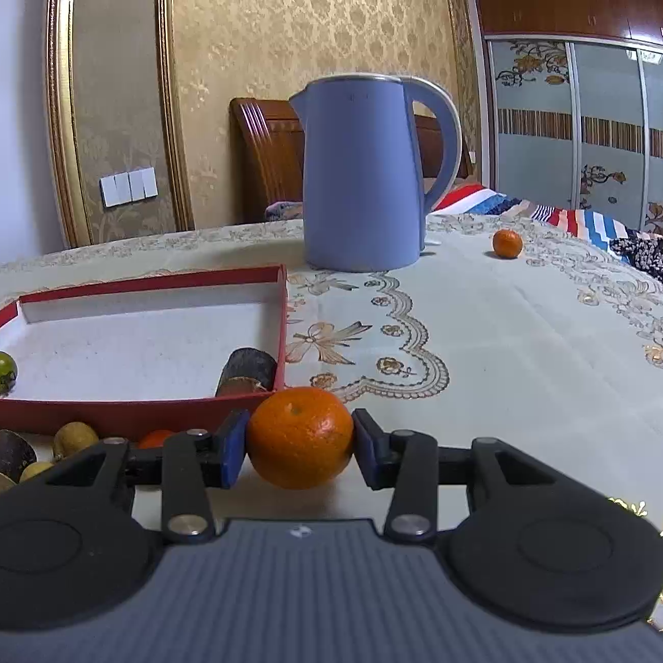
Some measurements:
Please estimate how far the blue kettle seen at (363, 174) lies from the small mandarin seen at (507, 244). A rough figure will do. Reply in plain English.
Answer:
Roughly 9 inches in a straight line.
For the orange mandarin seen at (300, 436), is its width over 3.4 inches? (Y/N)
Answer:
N.
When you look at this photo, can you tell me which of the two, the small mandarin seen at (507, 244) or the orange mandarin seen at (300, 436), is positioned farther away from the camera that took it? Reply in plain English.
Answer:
Probably the small mandarin.
